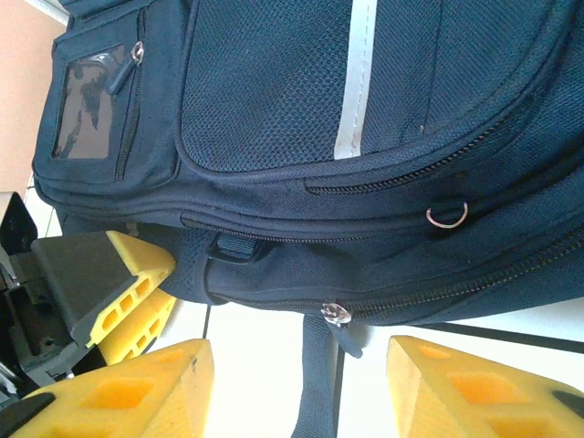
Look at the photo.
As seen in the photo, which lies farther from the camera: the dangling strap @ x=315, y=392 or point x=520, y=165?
The dangling strap @ x=315, y=392 is farther.
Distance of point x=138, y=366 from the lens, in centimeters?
It's about 7.4 centimeters away.
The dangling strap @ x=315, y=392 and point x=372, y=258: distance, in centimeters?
About 8.1 centimeters, straight-line.
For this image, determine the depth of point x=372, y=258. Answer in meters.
Estimated at 0.142 meters.
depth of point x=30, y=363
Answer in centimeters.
15.0 centimeters from the camera.
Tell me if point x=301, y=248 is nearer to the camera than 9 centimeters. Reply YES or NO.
NO
